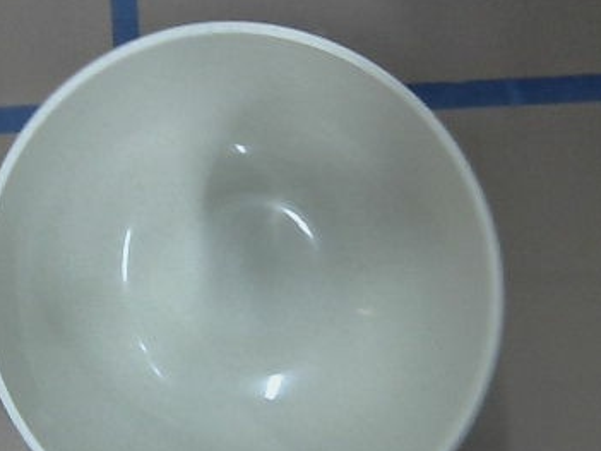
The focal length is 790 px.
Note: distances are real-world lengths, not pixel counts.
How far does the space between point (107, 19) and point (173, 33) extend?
0.259ft

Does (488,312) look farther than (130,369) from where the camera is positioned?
No

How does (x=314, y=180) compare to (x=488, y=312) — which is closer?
(x=488, y=312)

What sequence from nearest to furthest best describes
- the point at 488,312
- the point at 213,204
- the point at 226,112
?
the point at 488,312
the point at 226,112
the point at 213,204

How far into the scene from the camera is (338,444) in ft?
0.855

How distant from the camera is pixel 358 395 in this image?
27.2cm

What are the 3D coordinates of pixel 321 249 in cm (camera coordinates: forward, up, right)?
(29.3, -0.9, 0.8)

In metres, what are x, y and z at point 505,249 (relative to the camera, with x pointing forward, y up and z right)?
(0.297, -0.009, 0.076)

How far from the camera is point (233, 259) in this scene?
0.960 feet

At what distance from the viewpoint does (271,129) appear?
0.280 metres

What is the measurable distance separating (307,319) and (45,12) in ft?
0.489

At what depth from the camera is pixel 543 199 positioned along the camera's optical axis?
297mm

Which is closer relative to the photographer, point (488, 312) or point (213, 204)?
point (488, 312)

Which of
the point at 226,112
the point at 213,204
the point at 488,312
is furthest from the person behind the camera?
the point at 213,204

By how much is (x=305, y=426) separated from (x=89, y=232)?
0.331ft

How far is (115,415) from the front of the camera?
10.27 inches

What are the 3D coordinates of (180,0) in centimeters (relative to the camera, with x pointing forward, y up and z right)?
(29.6, 8.2, -4.4)

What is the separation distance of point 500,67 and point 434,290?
93 mm

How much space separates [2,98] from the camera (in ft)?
0.967

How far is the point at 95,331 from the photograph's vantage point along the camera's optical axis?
0.276 metres

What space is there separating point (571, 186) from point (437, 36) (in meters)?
0.073

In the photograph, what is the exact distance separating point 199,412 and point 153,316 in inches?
1.53

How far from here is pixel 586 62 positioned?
11.73 inches
